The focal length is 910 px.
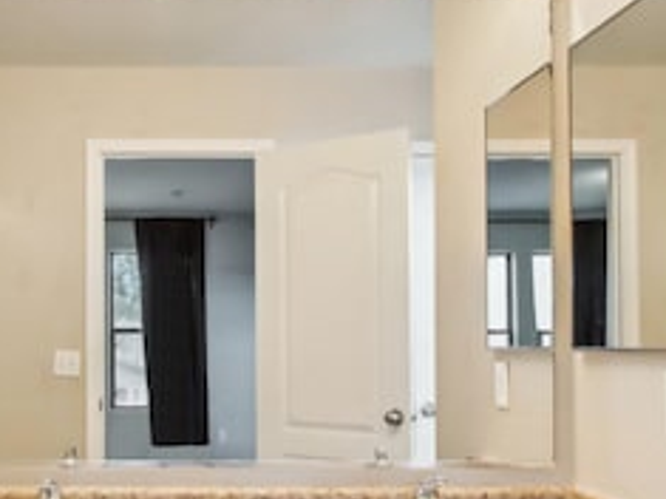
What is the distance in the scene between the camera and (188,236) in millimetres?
1980

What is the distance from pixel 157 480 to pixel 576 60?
1.24m

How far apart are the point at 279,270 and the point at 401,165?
0.35 m

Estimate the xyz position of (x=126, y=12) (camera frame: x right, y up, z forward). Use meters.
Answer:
(-0.45, 0.51, 1.94)

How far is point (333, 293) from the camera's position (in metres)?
2.01

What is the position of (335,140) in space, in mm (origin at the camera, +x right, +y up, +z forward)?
(-3, 239, 2046)

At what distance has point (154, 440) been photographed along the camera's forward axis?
1914 millimetres

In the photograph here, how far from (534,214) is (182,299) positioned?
78cm

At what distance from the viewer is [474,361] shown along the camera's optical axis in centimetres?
201

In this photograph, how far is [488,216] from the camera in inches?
80.2

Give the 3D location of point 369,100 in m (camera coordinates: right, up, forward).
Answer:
(0.07, 0.33, 2.06)

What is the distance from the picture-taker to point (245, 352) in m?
1.98

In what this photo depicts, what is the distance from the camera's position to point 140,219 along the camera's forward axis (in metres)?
1.97

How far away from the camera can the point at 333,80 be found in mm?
2058

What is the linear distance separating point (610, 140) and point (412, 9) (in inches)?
20.0

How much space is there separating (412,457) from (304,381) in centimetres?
28

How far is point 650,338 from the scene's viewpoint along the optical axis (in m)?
1.69
